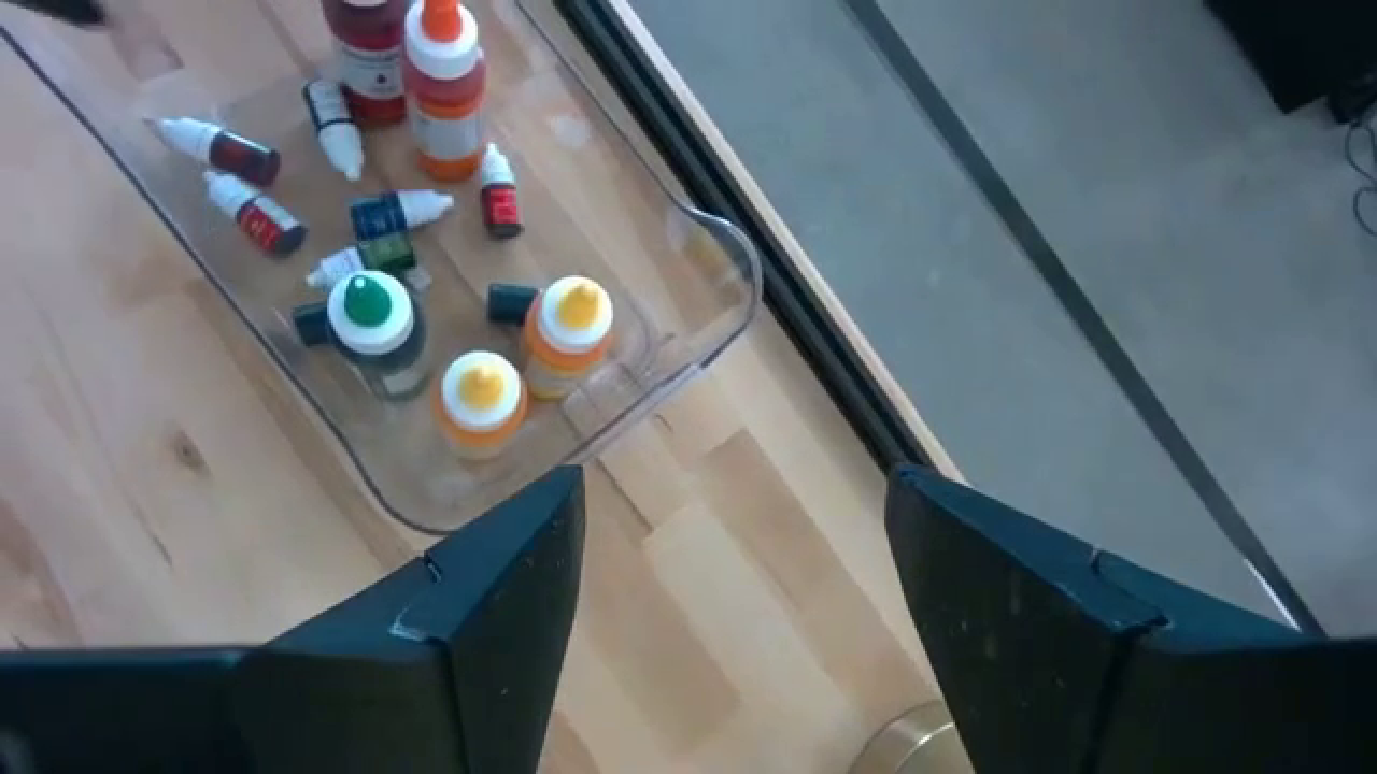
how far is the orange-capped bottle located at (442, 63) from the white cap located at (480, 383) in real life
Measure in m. 0.133m
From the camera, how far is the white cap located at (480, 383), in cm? 24.1cm
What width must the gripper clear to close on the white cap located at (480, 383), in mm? 28mm
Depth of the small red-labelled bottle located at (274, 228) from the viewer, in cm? 32.5cm
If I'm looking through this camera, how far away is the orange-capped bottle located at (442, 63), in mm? 274mm
